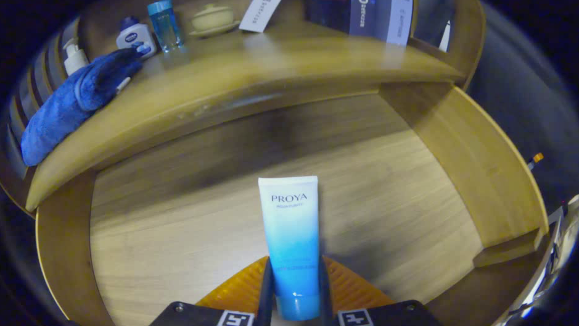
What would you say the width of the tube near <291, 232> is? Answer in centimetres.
3.3
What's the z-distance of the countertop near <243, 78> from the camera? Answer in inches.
4.4
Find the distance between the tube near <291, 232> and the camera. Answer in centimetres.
12.2
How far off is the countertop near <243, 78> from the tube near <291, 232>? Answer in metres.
0.118
